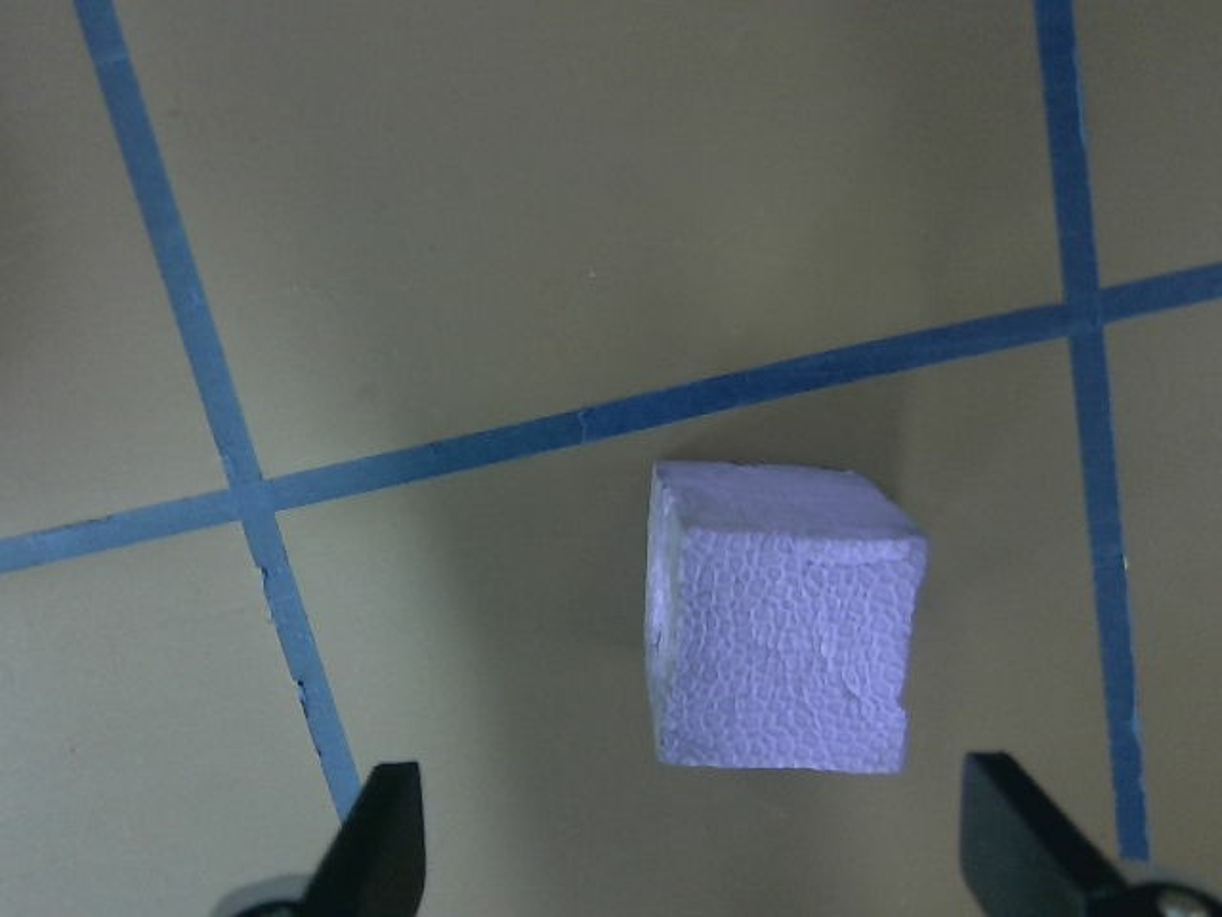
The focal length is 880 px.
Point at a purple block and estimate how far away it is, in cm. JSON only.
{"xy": [787, 572], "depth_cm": 19.4}
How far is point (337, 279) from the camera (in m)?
0.242
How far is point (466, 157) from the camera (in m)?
0.235
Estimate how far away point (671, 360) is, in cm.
24.8
